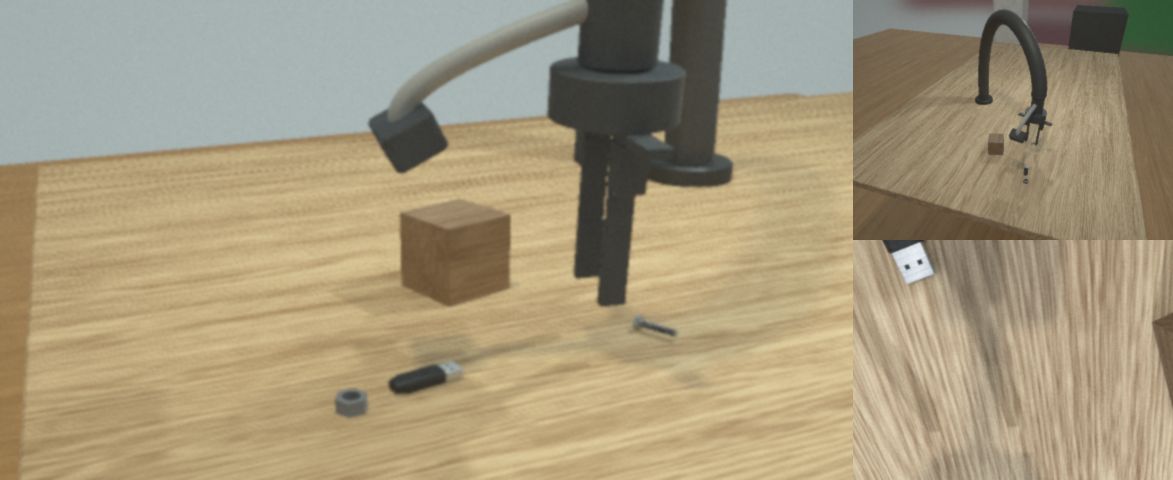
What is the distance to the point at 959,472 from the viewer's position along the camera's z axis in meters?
0.161

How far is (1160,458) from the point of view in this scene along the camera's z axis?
0.548ft

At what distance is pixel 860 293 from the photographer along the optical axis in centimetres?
12.0

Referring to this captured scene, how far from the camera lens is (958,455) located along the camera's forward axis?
15.6cm

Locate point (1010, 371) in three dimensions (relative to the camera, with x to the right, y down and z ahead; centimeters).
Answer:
(-0.1, 0.6, 13.8)

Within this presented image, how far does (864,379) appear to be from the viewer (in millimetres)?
135

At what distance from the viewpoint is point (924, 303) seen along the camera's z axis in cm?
12.3

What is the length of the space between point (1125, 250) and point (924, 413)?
120 millimetres

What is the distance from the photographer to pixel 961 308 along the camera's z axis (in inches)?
4.92

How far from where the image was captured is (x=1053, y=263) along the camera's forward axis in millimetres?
120

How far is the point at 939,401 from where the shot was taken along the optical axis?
0.142 m

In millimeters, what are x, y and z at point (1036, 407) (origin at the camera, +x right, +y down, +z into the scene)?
(12, 25, 147)

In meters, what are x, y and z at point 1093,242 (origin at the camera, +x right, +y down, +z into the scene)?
(0.033, -0.047, 0.118)

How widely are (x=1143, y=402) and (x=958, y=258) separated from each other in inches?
4.61
